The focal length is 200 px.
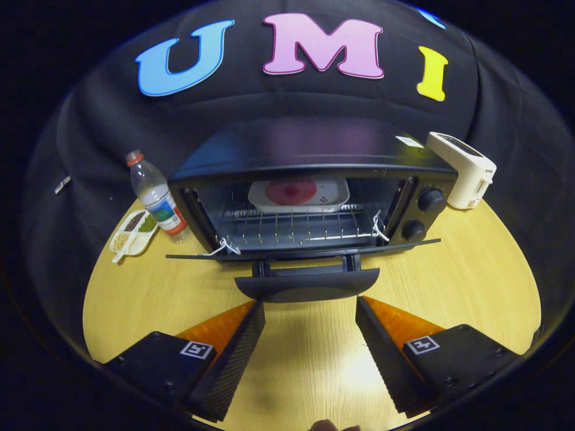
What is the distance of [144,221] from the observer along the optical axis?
0.388 meters

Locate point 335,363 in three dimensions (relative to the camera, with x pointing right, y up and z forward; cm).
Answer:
(5.2, -20.7, 16.7)

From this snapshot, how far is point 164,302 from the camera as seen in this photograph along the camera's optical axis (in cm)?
24.4

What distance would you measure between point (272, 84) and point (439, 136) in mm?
514

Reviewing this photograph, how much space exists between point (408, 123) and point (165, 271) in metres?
0.875

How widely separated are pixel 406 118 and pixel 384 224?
604mm

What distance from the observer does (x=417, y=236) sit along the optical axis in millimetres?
213

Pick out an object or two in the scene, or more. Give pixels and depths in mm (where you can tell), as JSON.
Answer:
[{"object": "round wooden table", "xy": [460, 287], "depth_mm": 209}, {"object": "water bottle", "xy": [157, 197]}, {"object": "small divided snack tray", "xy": [132, 233]}, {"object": "black toaster oven", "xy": [310, 174], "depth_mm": 164}, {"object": "white toaster", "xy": [463, 170], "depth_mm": 308}, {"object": "wire rack", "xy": [292, 231]}]

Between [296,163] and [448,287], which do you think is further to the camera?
[448,287]

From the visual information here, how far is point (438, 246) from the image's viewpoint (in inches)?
11.03

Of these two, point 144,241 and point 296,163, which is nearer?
point 296,163

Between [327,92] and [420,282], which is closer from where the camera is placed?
[420,282]

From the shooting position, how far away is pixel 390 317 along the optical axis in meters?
0.096

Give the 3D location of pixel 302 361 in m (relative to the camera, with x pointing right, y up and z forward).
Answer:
(0.012, -0.203, 0.175)

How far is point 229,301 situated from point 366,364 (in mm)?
212

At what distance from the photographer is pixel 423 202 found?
179mm

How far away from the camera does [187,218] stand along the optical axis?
0.648ft

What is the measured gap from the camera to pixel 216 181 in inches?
6.59
